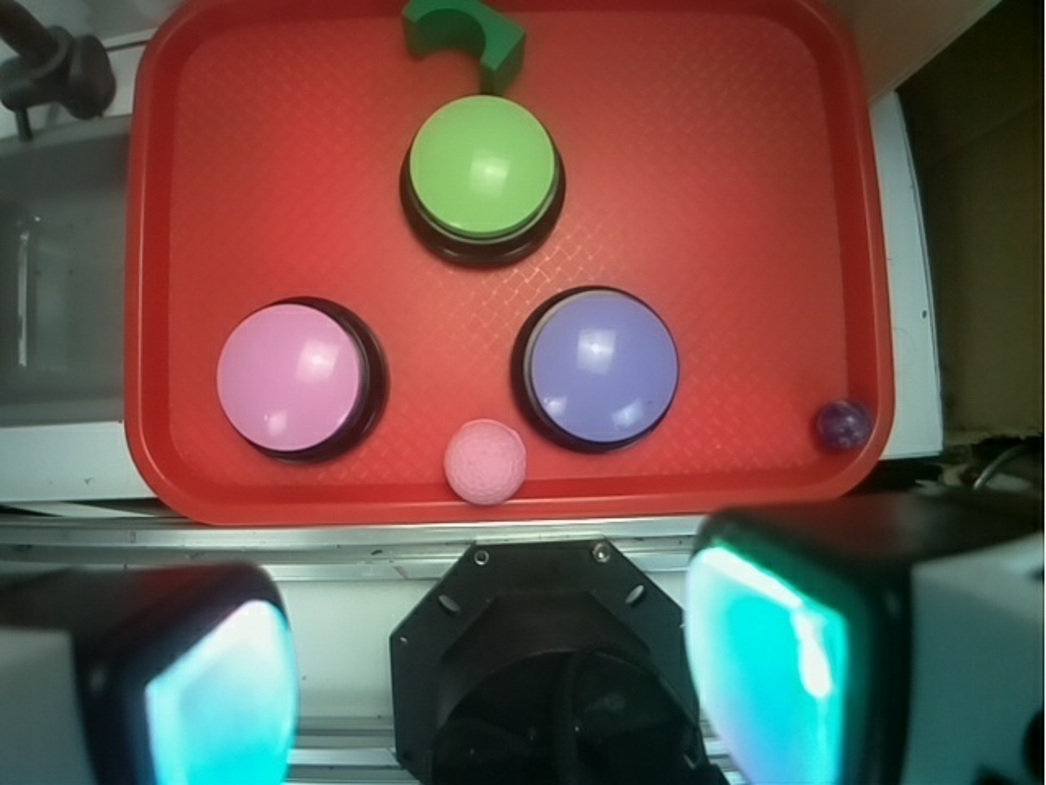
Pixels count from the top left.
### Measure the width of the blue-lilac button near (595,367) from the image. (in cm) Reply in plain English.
To fit around the blue-lilac button near (595,367), the fingers should spread 7.5 cm.

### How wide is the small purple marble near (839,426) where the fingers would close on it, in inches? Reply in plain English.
Width-wise, the small purple marble near (839,426) comes in at 1.2 in.

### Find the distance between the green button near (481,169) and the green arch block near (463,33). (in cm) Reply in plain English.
In the real scene, the green button near (481,169) and the green arch block near (463,33) are separated by 9.3 cm, point to point.

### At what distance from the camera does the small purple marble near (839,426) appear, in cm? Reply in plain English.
Measured from the camera, the small purple marble near (839,426) is 27.6 cm away.

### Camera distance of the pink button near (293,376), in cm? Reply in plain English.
In camera coordinates, the pink button near (293,376) has a depth of 25.0 cm.

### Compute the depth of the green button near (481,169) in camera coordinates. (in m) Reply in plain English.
Seen from the camera, the green button near (481,169) lies at a depth of 0.257 m.

